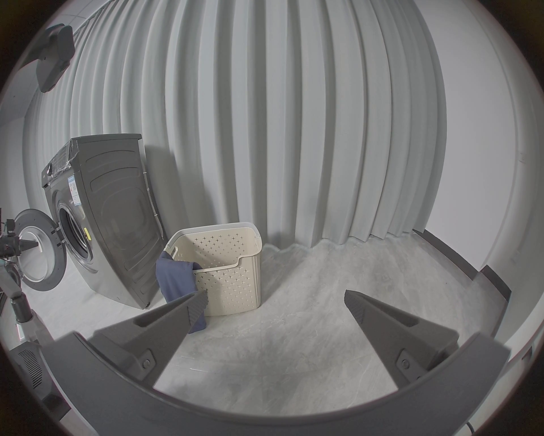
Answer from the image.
Input: Estimate depth: point (x=206, y=124).
Options: 133.8 cm | 68.6 cm
Output: 68.6 cm
Input: How long would a straight line from the cream laundry basket at (x=232, y=266) to the dark blue garment at (x=177, y=281) be?
Options: 39.2 cm | 19.0 cm
Output: 19.0 cm
Input: Work out how far the dark blue garment at (x=177, y=281) is from the camera's viewpoint.
Options: 40.5 cm | 80.9 cm
Output: 40.5 cm
Input: What is the distance between the camera and the cream laundry basket at (x=232, y=266)?
Options: 29.1 cm | 47.4 cm
Output: 47.4 cm
Input: What's the z-distance of point (x=304, y=273) from the camera?
Options: 130.2 cm | 35.4 cm | 84.3 cm | 54.6 cm
Output: 84.3 cm
Input: What's the depth of point (x=148, y=168) in this frame?
Options: 37.3 cm | 69.1 cm
Output: 69.1 cm
Input: Tell me the distance from the viewpoint to point (x=158, y=153).
Options: 71.2 cm | 15.9 cm | 7.5 cm | 33.6 cm
Output: 71.2 cm
